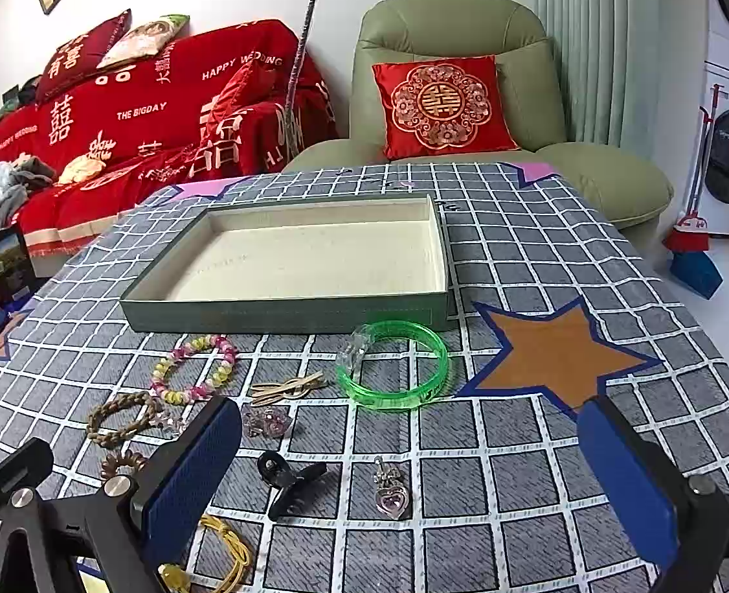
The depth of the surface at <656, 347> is 9.9 in.
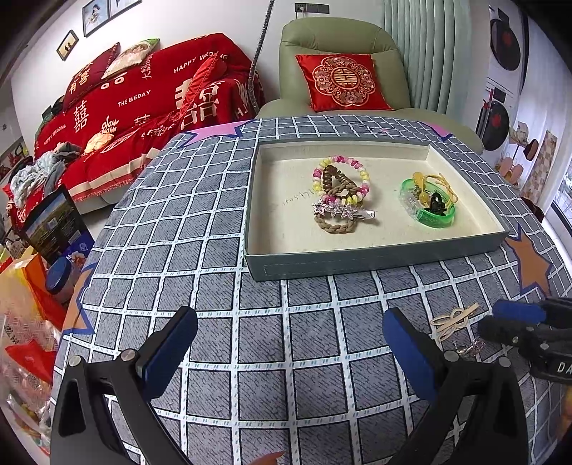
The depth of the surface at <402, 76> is 35.4 in.
